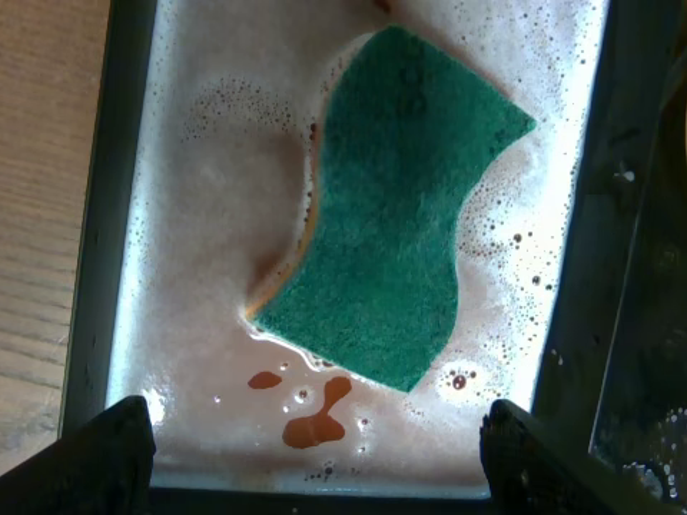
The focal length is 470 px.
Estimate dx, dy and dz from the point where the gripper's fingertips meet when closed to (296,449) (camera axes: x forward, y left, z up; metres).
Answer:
(0.094, 0.013, -0.045)

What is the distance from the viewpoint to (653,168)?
21.1cm

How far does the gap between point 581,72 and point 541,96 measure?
0.020 meters

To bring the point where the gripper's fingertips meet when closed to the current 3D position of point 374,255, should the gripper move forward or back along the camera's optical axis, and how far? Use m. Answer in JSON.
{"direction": "forward", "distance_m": 0.070}

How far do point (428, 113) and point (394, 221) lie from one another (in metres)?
0.039

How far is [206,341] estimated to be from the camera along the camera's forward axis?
0.176 metres

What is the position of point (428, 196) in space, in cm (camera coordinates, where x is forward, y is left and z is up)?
(16.7, -3.0, 2.2)

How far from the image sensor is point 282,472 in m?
0.188

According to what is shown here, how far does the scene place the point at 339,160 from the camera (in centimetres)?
16.3

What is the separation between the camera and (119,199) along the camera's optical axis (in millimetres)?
165

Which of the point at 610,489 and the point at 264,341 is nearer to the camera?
the point at 610,489

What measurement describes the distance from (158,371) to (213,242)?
5.3 cm

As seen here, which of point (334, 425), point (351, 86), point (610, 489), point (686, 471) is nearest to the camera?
point (610, 489)

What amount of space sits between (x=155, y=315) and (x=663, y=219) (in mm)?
225

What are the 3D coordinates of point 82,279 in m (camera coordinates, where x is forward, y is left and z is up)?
(0.162, 0.094, -0.008)

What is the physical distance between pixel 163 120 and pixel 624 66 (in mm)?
189

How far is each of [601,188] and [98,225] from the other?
20.5 cm

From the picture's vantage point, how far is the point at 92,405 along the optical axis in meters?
0.167

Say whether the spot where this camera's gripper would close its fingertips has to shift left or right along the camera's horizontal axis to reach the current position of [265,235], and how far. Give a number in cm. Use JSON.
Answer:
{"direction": "left", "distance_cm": 2.4}

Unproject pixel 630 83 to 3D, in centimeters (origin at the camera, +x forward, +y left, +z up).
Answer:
(20.2, -12.1, 7.4)

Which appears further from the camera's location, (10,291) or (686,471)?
(686,471)

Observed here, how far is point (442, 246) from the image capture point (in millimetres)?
172

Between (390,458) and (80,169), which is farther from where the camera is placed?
(390,458)

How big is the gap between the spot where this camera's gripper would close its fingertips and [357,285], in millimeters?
74

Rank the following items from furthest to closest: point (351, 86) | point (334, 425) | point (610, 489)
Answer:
point (334, 425) → point (351, 86) → point (610, 489)

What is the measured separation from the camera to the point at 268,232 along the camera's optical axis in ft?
0.582

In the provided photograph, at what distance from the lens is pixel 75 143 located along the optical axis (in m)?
0.165
